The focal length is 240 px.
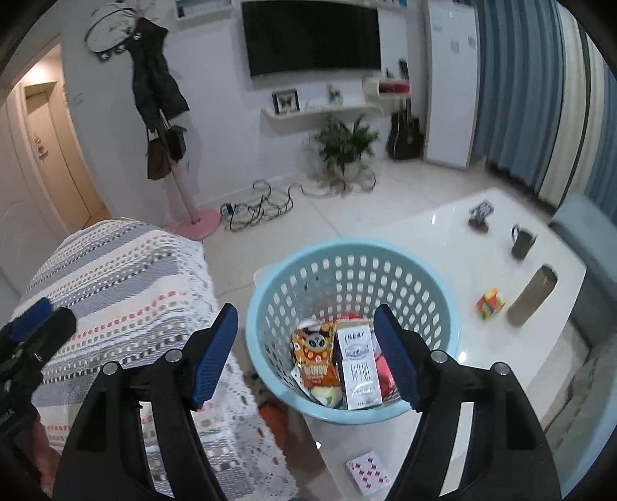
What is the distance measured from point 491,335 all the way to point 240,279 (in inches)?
43.99

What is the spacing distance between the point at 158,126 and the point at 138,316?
1.189 metres

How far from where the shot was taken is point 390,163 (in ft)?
6.826

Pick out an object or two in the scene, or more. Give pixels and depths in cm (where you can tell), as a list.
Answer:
- white table [443, 231]: 74.2 cm
- white carton [356, 370]: 30.7 cm
- coat stand [182, 192]: 140.3 cm
- plant [347, 146]: 154.6 cm
- colourful cube [490, 304]: 46.0 cm
- red-patterned card box [368, 476]

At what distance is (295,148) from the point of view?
1.770 meters

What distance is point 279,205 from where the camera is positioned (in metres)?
1.666

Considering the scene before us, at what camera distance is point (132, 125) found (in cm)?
112.6

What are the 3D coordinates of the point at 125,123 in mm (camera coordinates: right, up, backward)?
(-1249, 873, -1091)

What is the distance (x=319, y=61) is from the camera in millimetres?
1323

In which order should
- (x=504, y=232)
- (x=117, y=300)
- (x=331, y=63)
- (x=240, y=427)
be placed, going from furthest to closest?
(x=331, y=63) > (x=504, y=232) > (x=117, y=300) > (x=240, y=427)

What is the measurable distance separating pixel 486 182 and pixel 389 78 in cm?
133.9

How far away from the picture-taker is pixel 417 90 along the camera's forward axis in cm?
178.8

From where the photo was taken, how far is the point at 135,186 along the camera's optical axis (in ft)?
4.567

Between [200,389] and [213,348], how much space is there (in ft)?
0.067

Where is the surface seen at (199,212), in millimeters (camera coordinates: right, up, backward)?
(-836, 295, -1688)

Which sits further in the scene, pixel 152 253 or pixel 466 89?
pixel 466 89

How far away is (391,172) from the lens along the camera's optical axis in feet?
6.388

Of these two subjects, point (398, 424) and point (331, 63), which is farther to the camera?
point (331, 63)
